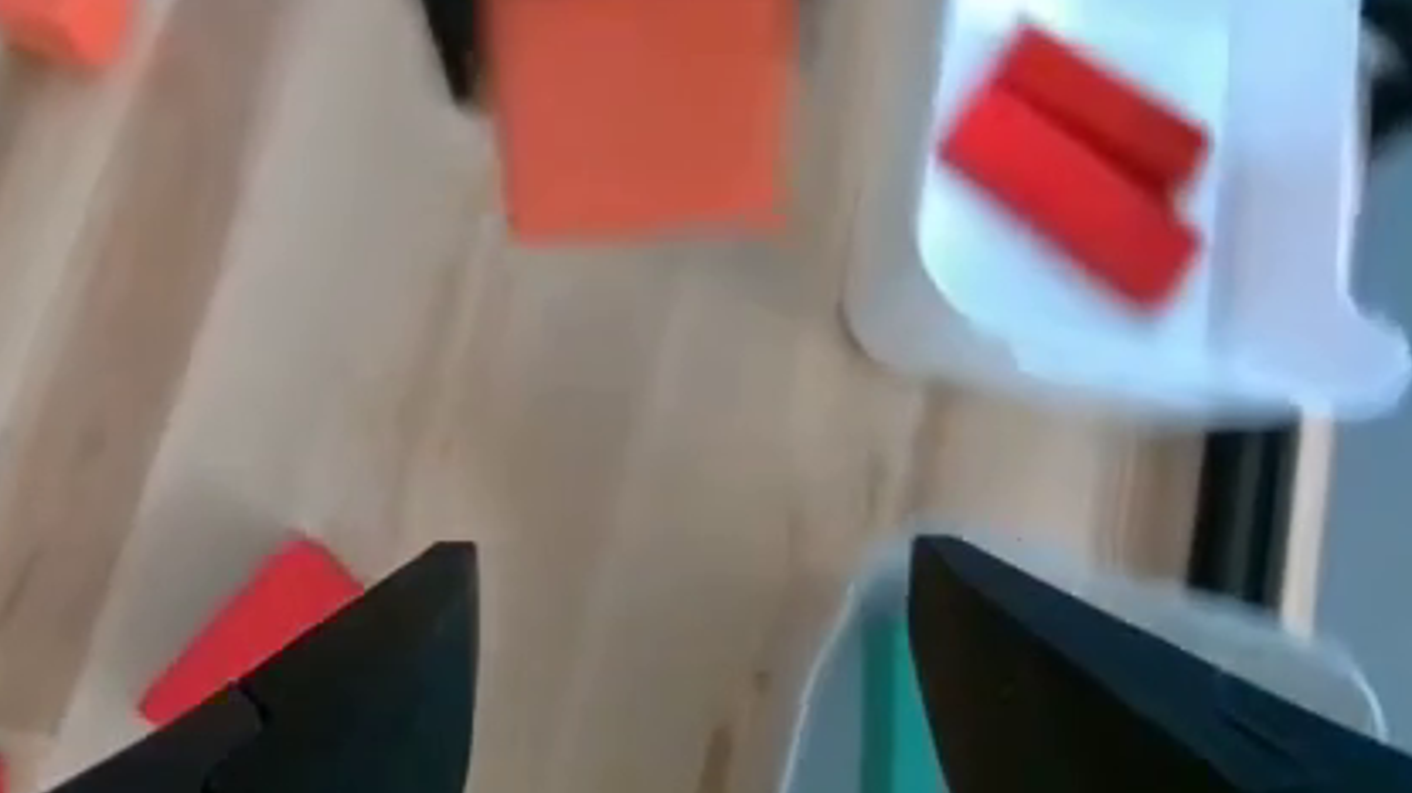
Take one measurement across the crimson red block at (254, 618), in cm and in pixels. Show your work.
Real span ≈ 5.9 cm
Opposite edges: (142, 696), (335, 562)
Span in pixels = √((335 - 142)² + (696 - 562)²) = 235 px
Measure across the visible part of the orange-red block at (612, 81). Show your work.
Real span ≈ 3.6 cm
Opposite edges: (484, 81), (791, 81)
Span in pixels = 791 - 484 = 307 px
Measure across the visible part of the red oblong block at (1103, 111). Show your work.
Real span ≈ 7.4 cm
Opposite edges: (1007, 47), (1194, 172)
Span in pixels = √((1194 - 1007)² + (172 - 47)²) = 225 px
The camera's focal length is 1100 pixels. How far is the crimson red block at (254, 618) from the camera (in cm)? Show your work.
Depth = focal length · real span / span in pixels = 1100 · 5.9 / 235 = 27.6 cm
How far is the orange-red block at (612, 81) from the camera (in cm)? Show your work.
Depth = focal length · real span / span in pixels = 1100 · 3.6 / 307 = 12.9 cm
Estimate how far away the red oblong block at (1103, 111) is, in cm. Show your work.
Depth = focal length · real span / span in pixels = 1100 · 7.4 / 225 = 36.2 cm
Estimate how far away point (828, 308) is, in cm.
36.1
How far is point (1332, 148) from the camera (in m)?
0.33
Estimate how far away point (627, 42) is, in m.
0.12
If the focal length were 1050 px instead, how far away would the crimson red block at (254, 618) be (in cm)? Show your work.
Depth = focal length · real span / span in pixels = 1050 · 5.9 / 235 = 26.4 cm
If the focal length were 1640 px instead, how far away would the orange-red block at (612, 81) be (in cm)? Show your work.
Depth = focal length · real span / span in pixels = 1640 · 3.6 / 307 = 19.2 cm
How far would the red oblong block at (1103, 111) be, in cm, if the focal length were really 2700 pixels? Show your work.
Depth = focal length · real span / span in pixels = 2700 · 7.4 / 225 = 88.8 cm
